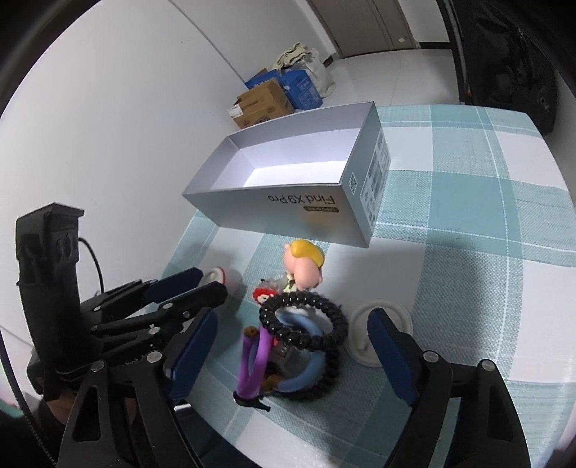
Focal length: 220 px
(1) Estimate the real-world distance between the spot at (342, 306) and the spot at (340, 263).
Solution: about 0.031 m
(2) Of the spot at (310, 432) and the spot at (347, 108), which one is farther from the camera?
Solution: the spot at (347, 108)
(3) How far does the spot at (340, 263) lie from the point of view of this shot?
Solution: about 0.153 m
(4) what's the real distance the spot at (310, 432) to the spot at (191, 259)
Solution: about 0.221 m
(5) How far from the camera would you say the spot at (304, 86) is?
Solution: about 1.026 m
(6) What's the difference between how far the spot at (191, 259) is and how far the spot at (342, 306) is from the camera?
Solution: about 0.110 m
